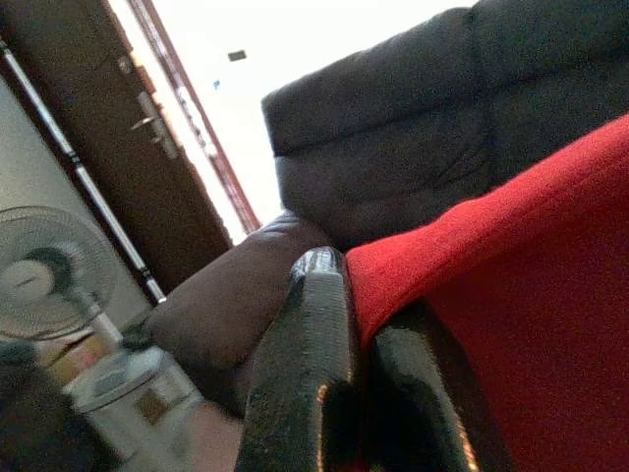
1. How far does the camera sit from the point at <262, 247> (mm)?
966 millimeters.
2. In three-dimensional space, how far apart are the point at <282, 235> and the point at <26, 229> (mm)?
652 millimeters.
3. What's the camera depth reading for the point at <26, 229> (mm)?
1008 millimeters.
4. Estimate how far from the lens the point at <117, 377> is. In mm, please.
1070 millimeters.
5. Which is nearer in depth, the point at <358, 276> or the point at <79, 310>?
The point at <358, 276>.
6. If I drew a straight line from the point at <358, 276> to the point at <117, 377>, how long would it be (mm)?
1195 millimeters.
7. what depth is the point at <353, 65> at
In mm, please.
926 millimeters.
